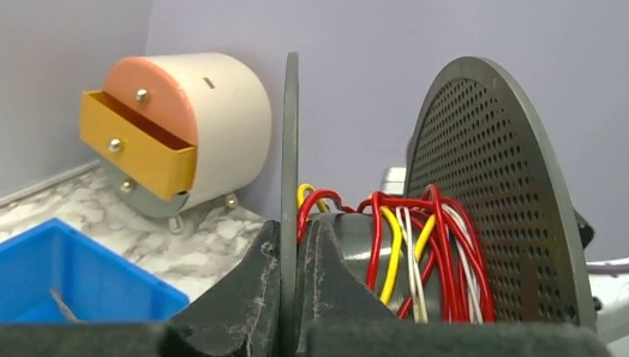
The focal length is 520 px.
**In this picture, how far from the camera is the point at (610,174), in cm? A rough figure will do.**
69 cm.

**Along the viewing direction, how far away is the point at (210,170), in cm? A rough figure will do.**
77 cm.

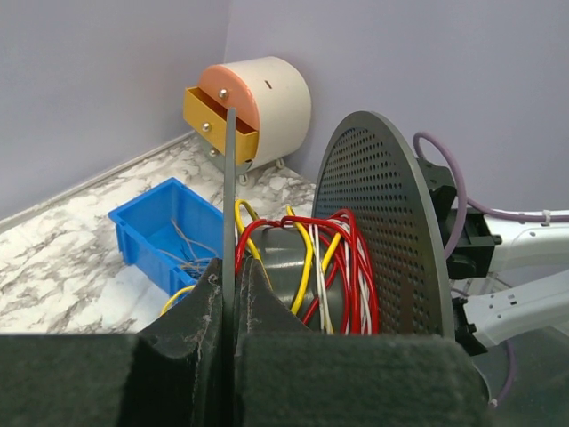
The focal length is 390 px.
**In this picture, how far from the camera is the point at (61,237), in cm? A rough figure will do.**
72 cm.

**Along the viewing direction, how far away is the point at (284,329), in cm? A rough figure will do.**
8 cm.

